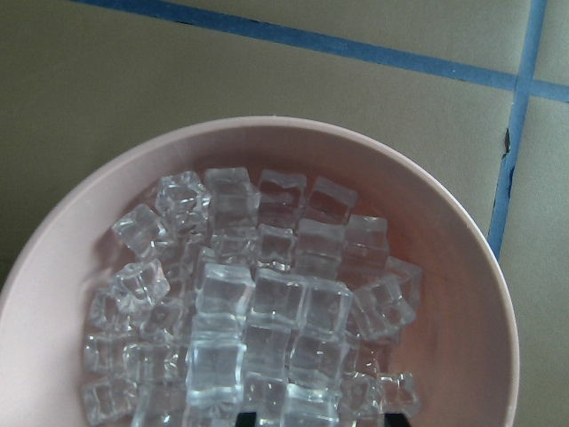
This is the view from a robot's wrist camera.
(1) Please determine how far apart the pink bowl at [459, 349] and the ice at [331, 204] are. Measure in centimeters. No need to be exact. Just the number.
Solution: 9
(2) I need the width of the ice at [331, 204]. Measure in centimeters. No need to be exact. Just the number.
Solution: 2
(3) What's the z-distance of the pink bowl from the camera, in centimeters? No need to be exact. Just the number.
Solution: 19
